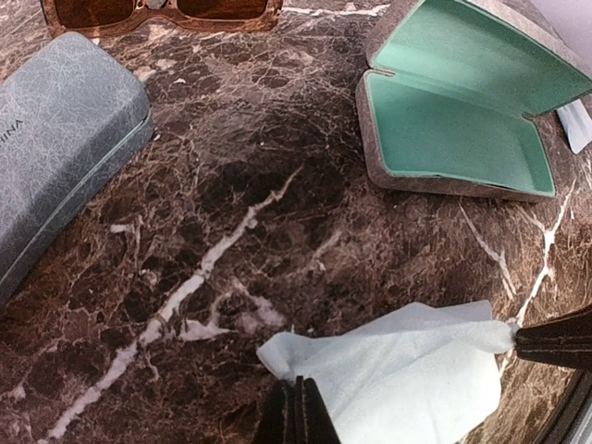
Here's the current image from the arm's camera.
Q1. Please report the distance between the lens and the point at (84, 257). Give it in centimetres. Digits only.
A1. 11.7

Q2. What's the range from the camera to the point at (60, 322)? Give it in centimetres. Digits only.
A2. 10.8

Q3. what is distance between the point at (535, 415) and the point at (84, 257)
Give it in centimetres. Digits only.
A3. 28.7

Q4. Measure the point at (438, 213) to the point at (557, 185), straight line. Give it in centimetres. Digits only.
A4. 15.5

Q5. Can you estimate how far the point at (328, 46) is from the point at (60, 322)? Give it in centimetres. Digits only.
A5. 20.7

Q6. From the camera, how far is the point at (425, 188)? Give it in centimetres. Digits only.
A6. 15.4

